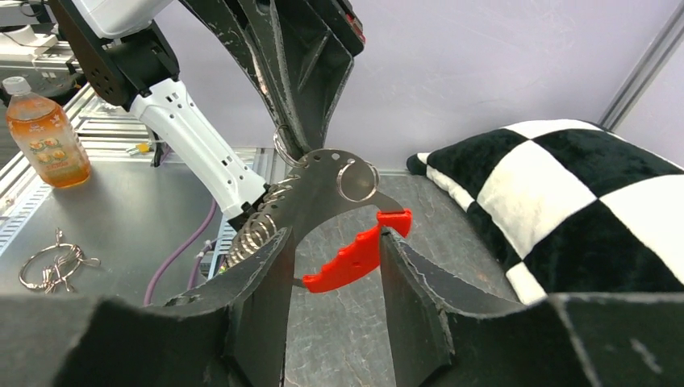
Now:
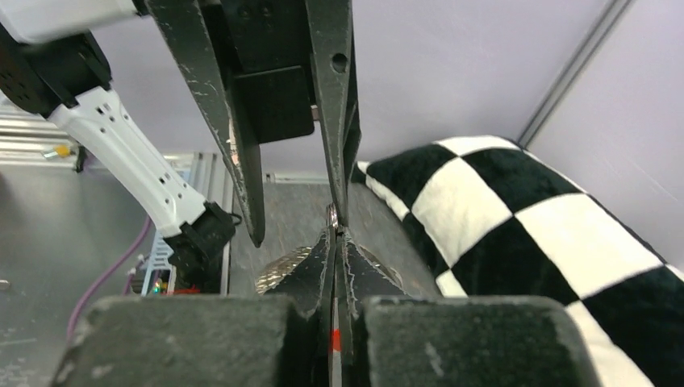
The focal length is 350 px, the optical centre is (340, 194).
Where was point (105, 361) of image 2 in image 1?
on the gripper
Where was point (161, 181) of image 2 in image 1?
[224, 163]
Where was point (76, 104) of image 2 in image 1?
[149, 93]
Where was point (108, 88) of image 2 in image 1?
[176, 79]
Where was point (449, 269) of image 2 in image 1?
[521, 261]
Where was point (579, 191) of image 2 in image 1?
[681, 171]
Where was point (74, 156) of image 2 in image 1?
[152, 152]
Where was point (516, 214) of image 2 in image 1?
[601, 198]
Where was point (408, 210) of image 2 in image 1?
[473, 200]
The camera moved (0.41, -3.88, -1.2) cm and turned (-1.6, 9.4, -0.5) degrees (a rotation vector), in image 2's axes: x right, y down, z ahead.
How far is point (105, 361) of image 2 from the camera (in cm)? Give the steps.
Same point in image 1: it moves with the camera, so can't triangulate
Depth by eye ≈ 3.0 cm
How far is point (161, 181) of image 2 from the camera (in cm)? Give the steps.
Same point in image 1: (224, 163)
Lens distortion: small
Corrected for the turn = (224, 163) rotated by (1.6, -9.4, 0.5) degrees = (156, 149)
Shift in y = 149 − 181 = -32 px
Pixels from centre = 149 − 194 = -45 px
Depth = (focal length × move down − pixels from centre × move ahead) / shift = (350 × (-3.88) − (-45) × (-1.2)) / (-32) = (-1358 − 54) / (-32) = -1412 / (-32) = 44.1 cm
